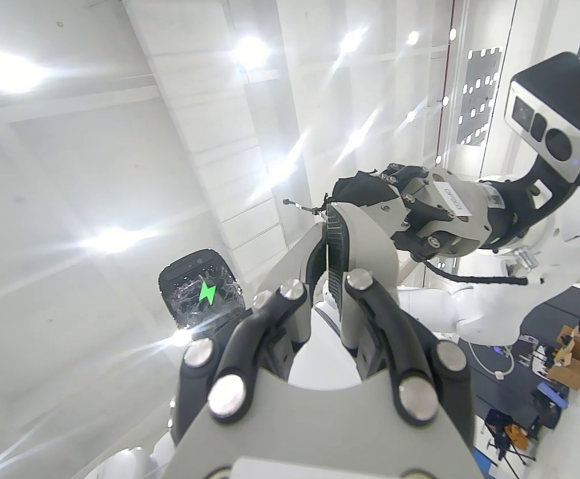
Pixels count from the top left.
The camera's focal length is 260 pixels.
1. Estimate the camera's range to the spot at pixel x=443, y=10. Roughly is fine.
Approximately 18 ft.
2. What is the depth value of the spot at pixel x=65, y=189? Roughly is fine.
Somewhere near 12 ft.
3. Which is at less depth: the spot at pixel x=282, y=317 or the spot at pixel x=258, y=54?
The spot at pixel x=282, y=317, I think.
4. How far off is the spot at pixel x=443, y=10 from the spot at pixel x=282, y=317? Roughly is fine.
Just about 29 ft.
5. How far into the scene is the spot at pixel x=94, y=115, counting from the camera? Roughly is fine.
Roughly 12 ft from the viewpoint.
